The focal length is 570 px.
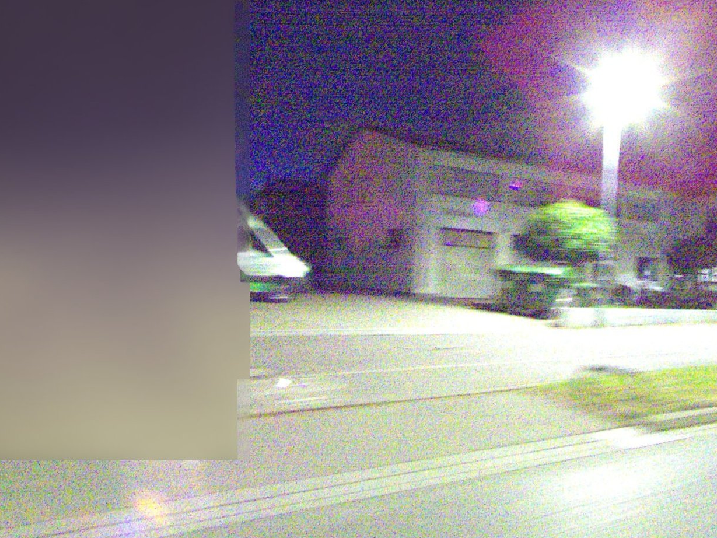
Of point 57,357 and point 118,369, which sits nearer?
point 118,369

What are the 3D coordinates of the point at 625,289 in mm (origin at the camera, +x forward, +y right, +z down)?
(28859, 13849, 1027)

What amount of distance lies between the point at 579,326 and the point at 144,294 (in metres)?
11.1

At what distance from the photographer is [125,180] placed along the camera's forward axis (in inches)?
1807

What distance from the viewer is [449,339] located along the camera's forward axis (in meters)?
10.8

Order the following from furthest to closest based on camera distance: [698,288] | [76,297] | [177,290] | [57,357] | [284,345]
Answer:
[698,288]
[177,290]
[76,297]
[284,345]
[57,357]

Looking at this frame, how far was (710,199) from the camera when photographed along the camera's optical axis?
29.1 meters

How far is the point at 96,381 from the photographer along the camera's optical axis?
6.74 m

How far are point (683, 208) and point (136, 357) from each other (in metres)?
31.2

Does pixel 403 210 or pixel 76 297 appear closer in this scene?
pixel 76 297

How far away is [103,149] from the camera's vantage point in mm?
47309

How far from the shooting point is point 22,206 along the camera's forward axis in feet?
32.6

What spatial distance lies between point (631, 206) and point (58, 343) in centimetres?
2817

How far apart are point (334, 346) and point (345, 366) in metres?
1.48

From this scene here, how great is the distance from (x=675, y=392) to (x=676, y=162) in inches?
1196

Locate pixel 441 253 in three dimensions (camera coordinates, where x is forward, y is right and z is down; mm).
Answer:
(24593, 3608, -643)

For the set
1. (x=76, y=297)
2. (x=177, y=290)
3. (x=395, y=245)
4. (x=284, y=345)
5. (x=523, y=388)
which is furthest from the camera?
(x=395, y=245)

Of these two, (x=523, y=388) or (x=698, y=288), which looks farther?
(x=698, y=288)

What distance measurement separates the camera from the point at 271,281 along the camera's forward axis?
1692 cm

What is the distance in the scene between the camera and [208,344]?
29.9 ft

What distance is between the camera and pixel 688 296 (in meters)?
27.6

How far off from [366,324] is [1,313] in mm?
6457

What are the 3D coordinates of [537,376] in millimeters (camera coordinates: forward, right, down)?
(7718, 2459, 1422)
